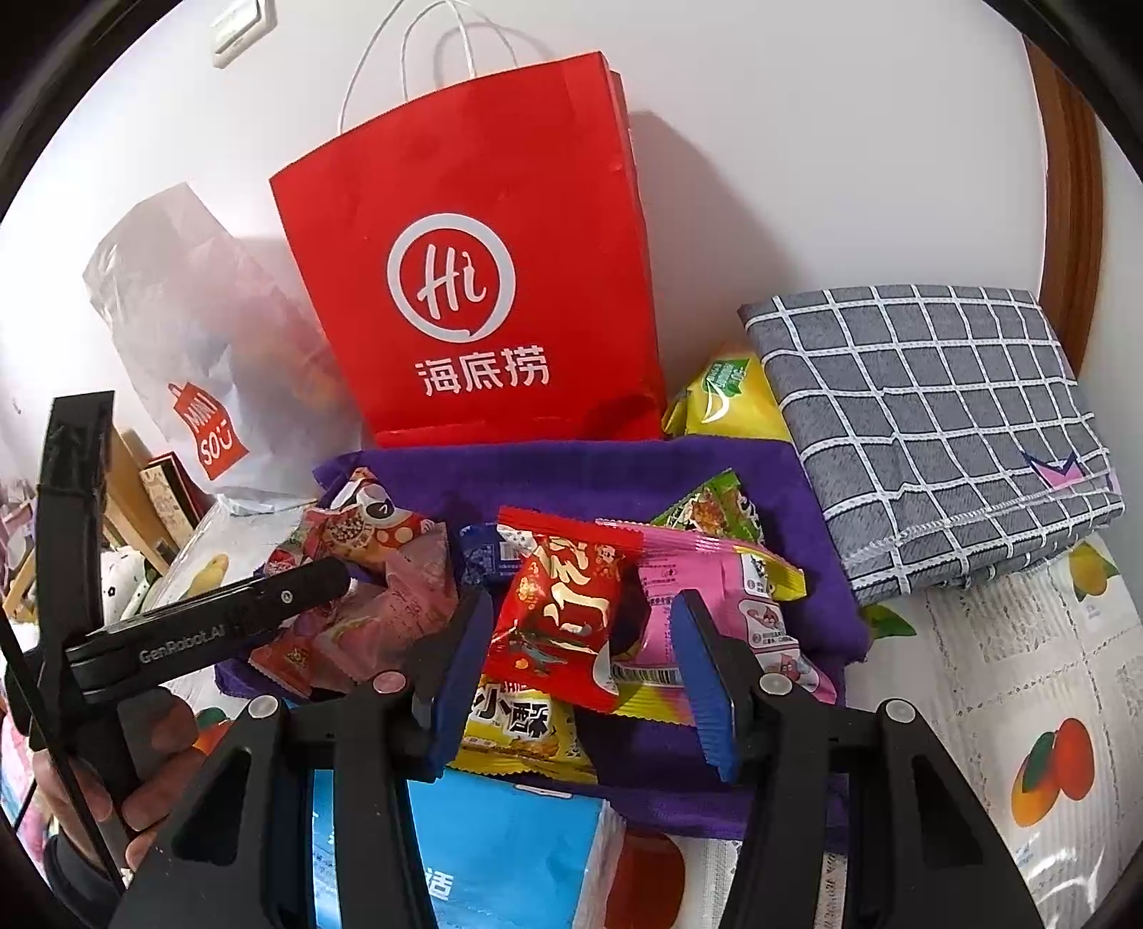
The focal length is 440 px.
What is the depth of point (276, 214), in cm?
29.2
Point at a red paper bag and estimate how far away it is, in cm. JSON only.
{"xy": [466, 236], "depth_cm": 21.1}
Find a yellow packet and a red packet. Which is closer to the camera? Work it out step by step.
Yellow packet: pixel (728, 398), depth ~ 27.8 cm
Red packet: pixel (553, 624), depth ~ 14.0 cm
Depths: 14.0 < 27.8
Closer: red packet
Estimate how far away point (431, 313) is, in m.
0.25
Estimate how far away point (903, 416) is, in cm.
22.9
